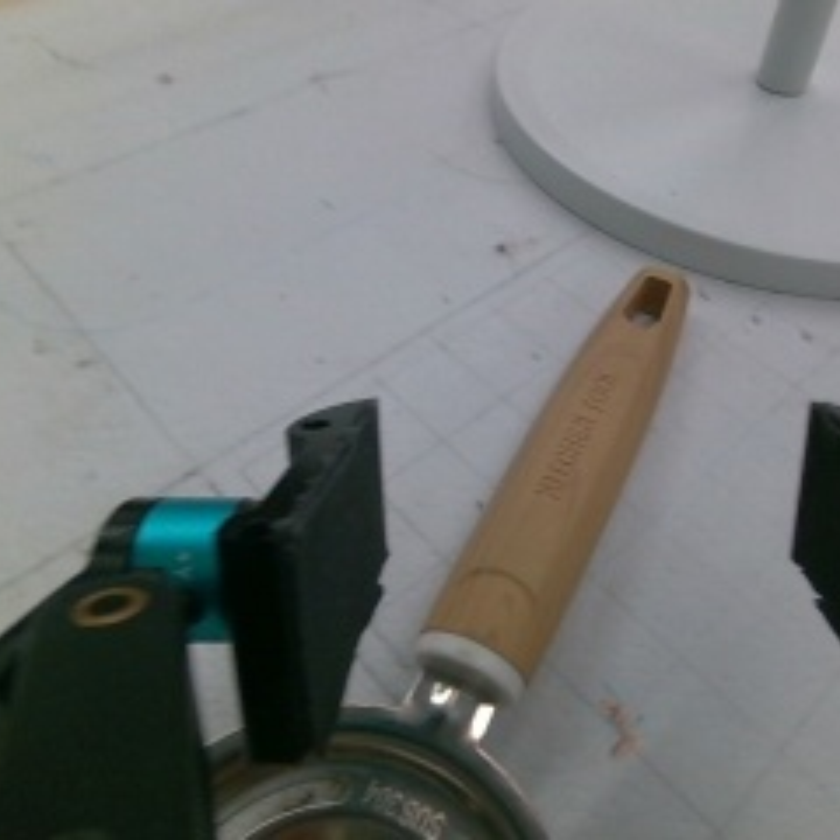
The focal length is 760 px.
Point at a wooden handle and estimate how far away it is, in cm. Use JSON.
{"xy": [526, 558], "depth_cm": 13.7}
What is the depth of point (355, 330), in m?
0.20
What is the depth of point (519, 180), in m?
0.25
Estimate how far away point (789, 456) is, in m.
0.18
